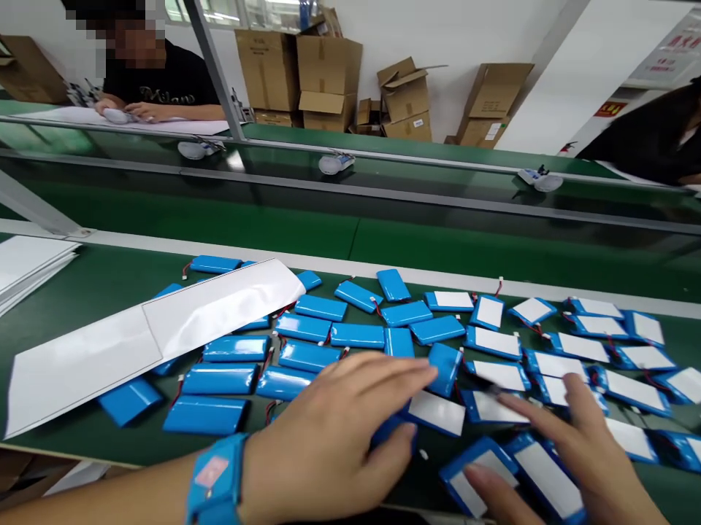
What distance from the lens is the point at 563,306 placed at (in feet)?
1.222

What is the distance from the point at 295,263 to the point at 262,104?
230.6 cm

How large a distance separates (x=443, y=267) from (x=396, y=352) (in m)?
0.379

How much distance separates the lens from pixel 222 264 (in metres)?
0.357

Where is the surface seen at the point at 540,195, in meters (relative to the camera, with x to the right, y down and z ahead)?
(0.615, -0.289, 0.736)

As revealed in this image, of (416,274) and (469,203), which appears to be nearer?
(416,274)

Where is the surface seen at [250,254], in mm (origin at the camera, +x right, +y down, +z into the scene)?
(-166, -18, 375)

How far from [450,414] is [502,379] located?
8.6 cm

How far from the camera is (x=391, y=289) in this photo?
1.139 ft

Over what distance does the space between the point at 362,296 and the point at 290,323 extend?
109 mm

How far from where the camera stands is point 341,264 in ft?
1.234

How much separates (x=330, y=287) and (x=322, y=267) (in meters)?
0.045

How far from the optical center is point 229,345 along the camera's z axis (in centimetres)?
26.9

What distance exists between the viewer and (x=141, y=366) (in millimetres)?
237

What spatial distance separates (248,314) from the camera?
293 millimetres

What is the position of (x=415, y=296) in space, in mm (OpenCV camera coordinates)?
(99, 69, 349)

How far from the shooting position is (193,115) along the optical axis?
0.911 m

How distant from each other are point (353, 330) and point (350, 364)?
9.0cm

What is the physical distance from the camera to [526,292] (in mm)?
369
